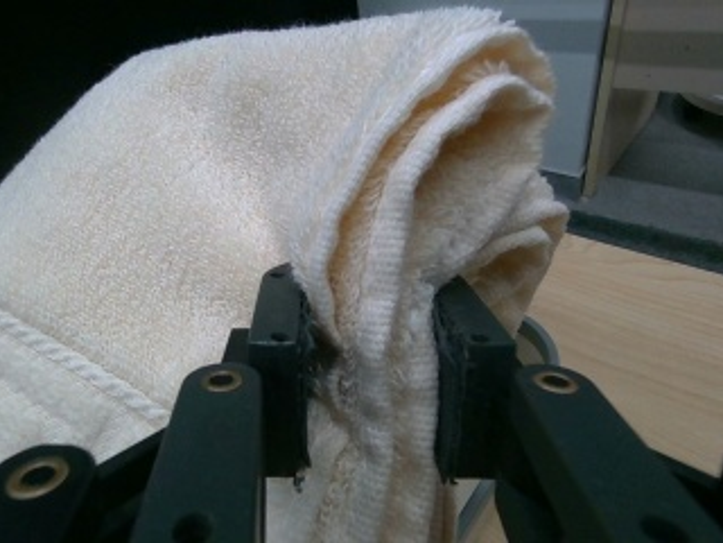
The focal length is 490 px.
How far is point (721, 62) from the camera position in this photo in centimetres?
111.7

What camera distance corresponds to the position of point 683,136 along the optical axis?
63.44 inches

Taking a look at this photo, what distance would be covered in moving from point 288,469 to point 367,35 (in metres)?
0.08

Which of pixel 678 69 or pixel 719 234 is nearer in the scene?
pixel 678 69

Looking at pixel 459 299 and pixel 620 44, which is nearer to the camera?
pixel 459 299

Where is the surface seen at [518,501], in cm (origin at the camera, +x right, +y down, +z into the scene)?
(2.2, 3.2, 7.1)

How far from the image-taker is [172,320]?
0.09 m

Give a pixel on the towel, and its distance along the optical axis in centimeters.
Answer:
(373,329), 7.4 centimeters

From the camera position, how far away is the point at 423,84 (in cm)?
8.1

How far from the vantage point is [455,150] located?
8.5cm

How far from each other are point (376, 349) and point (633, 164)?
5.592 feet

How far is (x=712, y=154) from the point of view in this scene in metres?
1.51

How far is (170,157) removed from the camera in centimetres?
10.3

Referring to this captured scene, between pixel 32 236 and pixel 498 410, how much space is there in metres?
0.11

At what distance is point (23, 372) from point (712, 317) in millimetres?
420

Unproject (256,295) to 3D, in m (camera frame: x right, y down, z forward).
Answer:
(-0.019, 0.004, 0.087)

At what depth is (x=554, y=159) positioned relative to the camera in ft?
4.64

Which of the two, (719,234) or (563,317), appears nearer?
(563,317)
